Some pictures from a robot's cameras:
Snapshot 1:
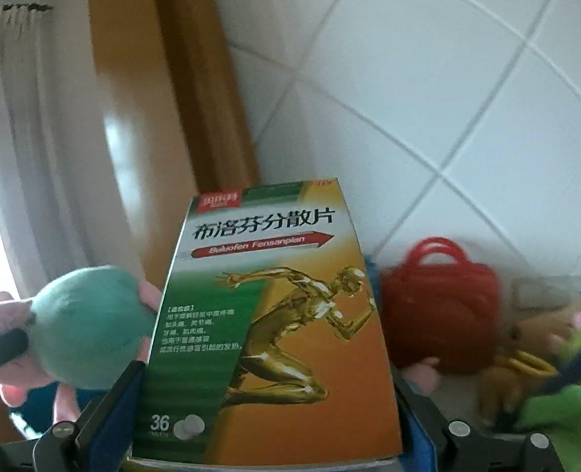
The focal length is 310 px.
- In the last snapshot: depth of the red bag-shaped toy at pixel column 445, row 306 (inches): 22.1
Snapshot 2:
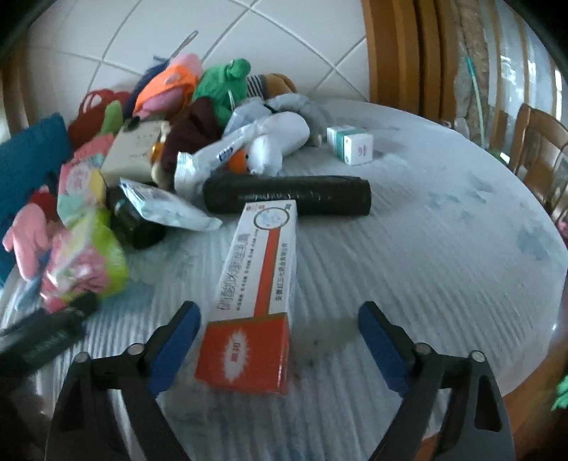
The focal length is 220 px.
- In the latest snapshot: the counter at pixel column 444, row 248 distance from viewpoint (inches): 5.5
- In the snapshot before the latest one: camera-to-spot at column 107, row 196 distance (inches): 44.2
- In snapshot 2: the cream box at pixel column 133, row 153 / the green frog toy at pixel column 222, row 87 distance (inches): 6.5
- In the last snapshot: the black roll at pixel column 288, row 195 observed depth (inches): 6.8
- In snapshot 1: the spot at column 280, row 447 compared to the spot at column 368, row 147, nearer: spot at column 280, row 447
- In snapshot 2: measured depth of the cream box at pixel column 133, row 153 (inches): 8.8
